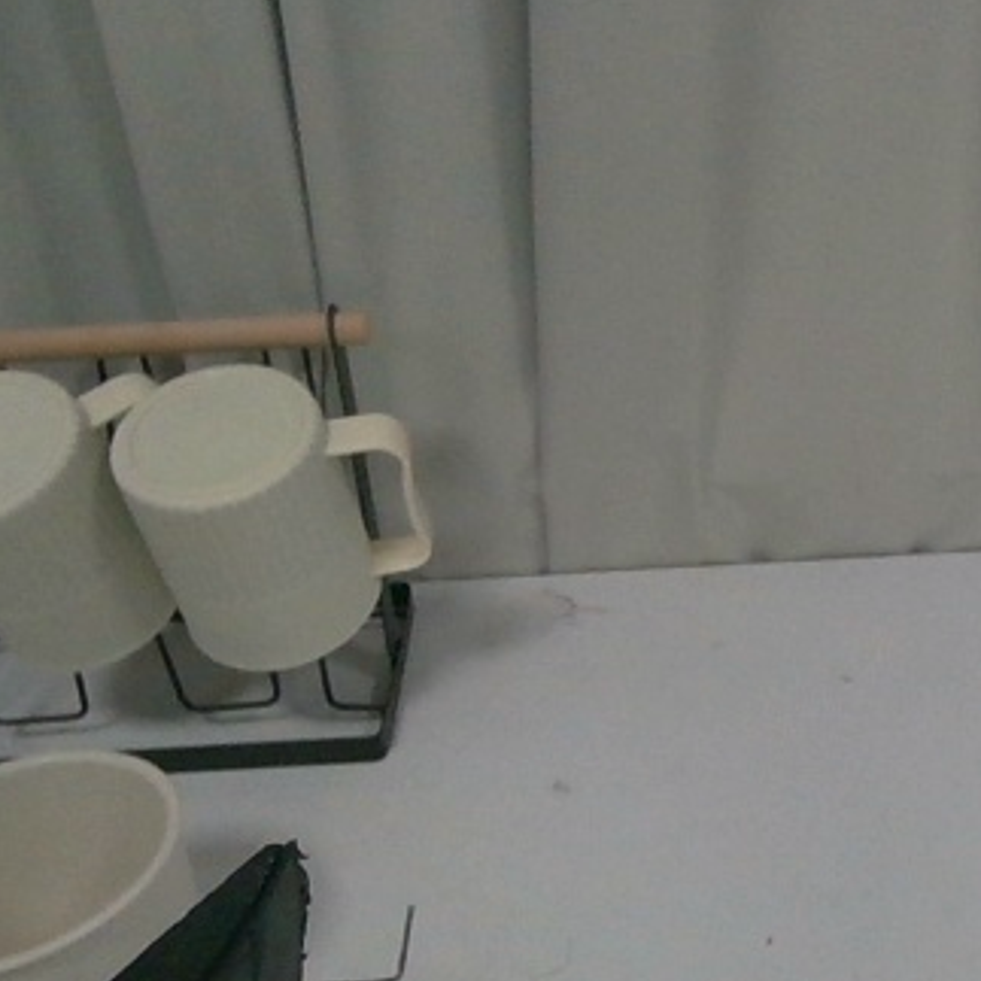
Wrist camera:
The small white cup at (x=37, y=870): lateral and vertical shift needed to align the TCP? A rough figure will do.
211 millimeters to the left; 212 millimeters down

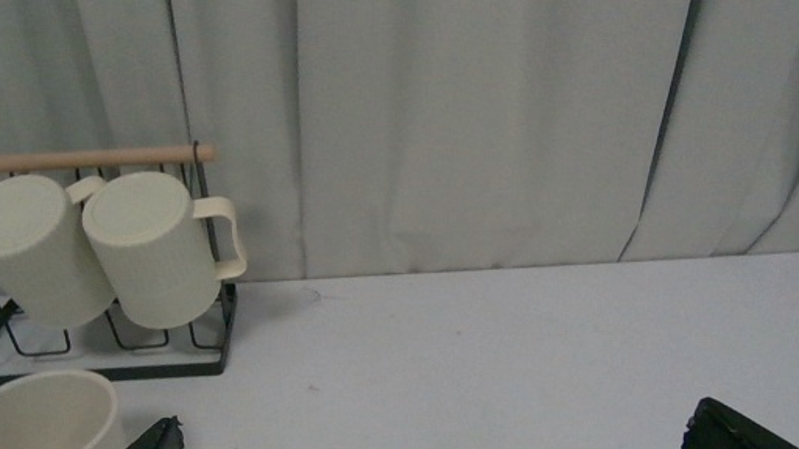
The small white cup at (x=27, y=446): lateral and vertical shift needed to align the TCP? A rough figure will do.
219 millimeters to the left; 215 millimeters down

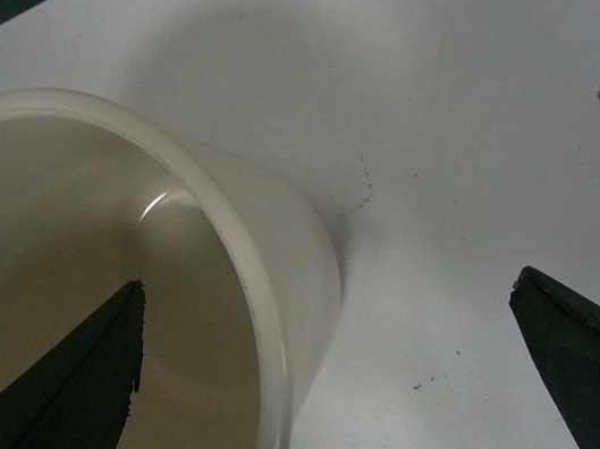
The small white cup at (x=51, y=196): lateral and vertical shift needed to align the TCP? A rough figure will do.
70 millimeters to the left; 3 millimeters up

